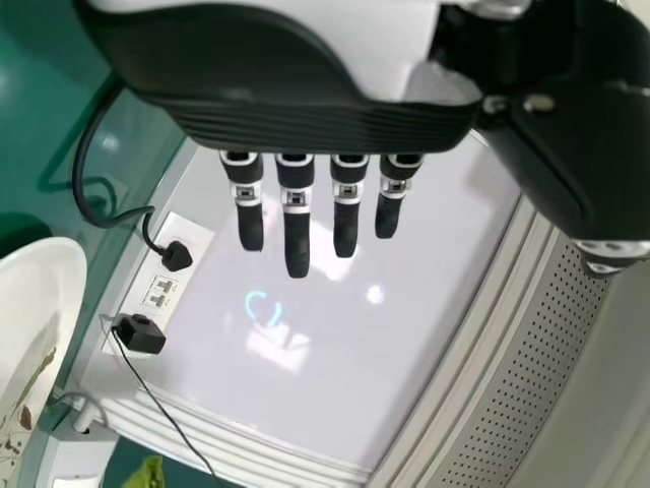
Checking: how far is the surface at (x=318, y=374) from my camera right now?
64.1 cm.

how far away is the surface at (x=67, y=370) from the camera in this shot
43.7 cm.

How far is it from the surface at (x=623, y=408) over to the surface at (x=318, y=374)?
62.1 cm.

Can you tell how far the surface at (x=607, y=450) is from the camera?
60.9 cm.

